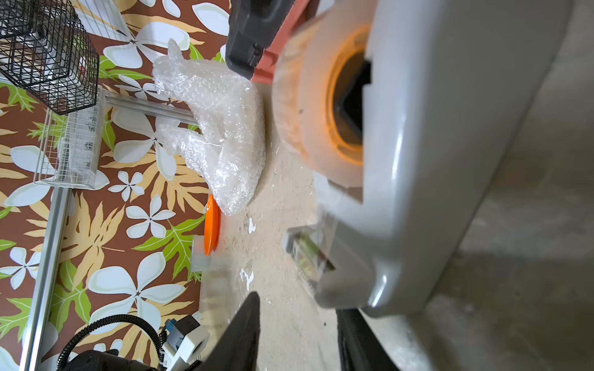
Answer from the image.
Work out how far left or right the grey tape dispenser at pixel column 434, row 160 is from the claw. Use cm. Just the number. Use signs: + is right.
3.7

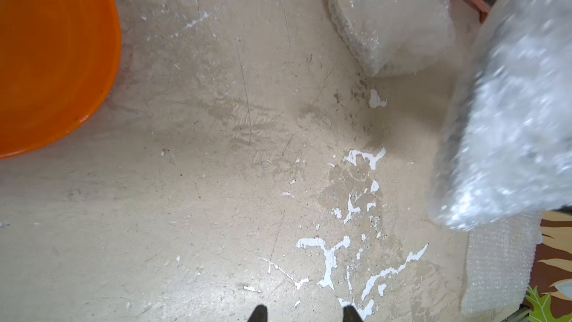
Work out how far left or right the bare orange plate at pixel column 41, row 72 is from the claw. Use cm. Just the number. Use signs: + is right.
-15.2

